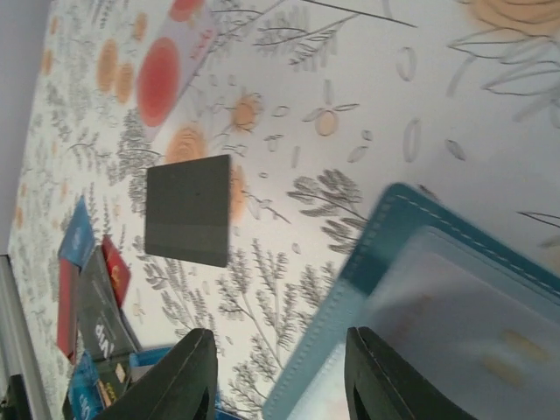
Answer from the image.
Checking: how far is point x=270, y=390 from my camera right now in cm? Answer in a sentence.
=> Point x=270, y=390 is at a depth of 15.4 centimeters.
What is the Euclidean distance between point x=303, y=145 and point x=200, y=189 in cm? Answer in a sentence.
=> Measured in 3D, the distance from point x=303, y=145 to point x=200, y=189 is 7.0 centimeters.
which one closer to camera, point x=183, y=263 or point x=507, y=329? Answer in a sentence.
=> The nearer to the camera, of point x=183, y=263 and point x=507, y=329, is point x=507, y=329.
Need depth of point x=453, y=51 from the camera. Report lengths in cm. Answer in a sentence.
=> In this image, the depth of point x=453, y=51 is roughly 10.8 centimeters.
